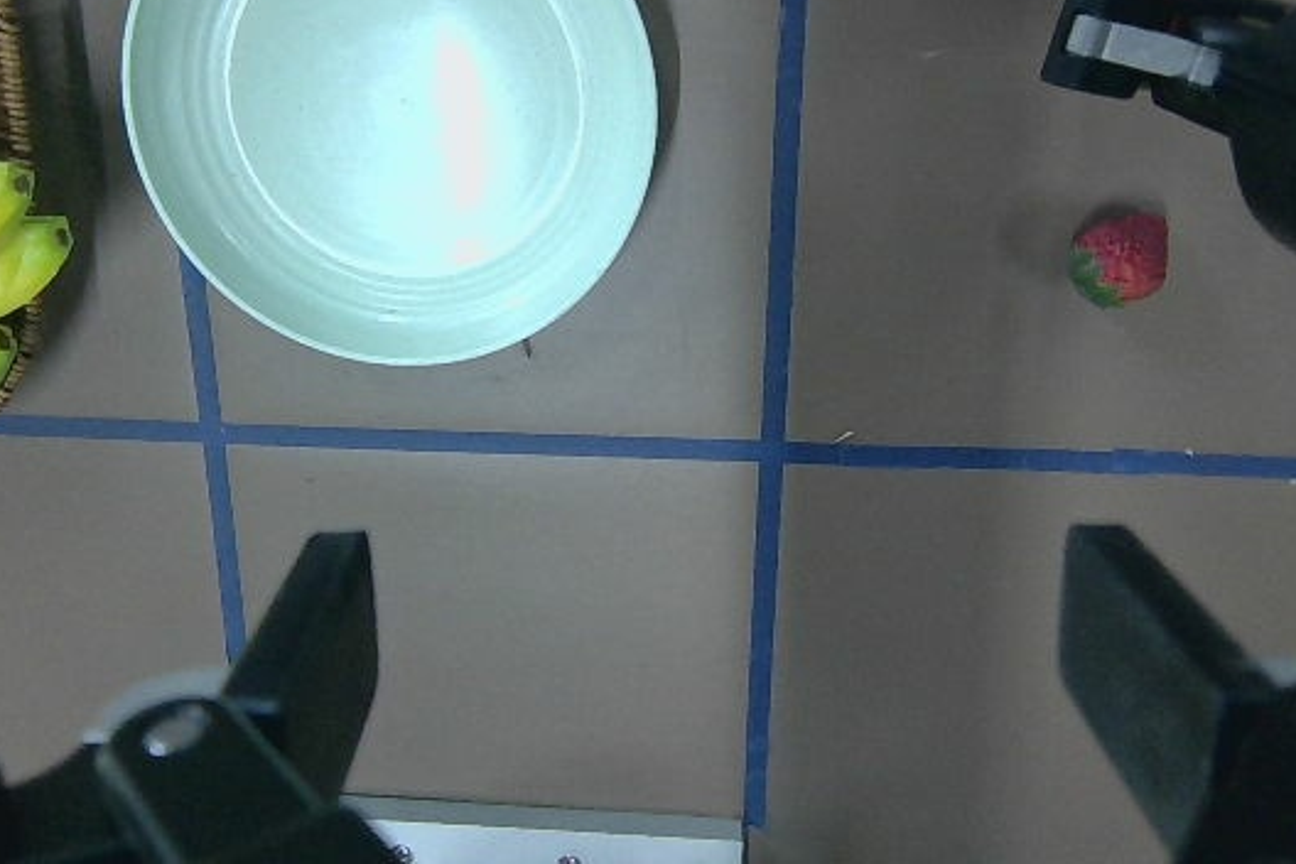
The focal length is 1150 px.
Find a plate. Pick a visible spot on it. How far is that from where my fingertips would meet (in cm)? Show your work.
Where the fingertips would meet: at (716, 550), depth ~ 15.9 cm
Plate: at (393, 89), depth ~ 43.1 cm
Forward = object depth - fingertip depth = 43.1 - 15.9 = 27.2 cm
Right of the fingertips ~ -10.1 cm
Down from the fingertips ~ -10.7 cm
Straight-line distance = sqrt(forward**2 + right**2 + down**2) = sqrt(27.2**2 + (-10.1)**2 + (-10.7)**2) = 30.9 cm
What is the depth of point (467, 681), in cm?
51.9
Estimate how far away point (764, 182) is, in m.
0.437
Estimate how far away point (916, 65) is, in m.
0.419
